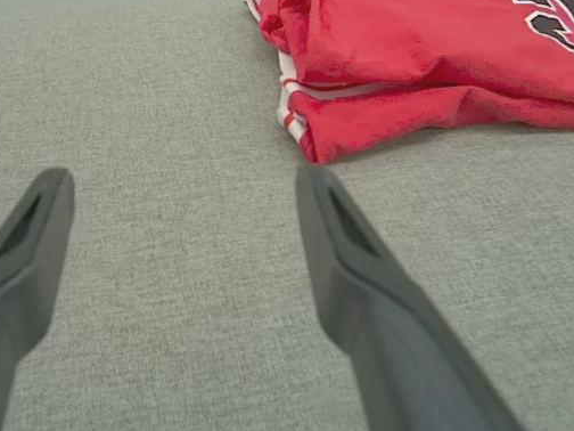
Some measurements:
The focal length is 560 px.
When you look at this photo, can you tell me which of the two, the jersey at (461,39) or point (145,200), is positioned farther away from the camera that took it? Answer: jersey at (461,39)
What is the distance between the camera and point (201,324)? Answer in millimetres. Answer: 199
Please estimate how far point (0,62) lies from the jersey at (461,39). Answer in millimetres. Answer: 256
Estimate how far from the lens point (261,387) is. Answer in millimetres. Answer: 188
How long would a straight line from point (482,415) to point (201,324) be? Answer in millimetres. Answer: 139
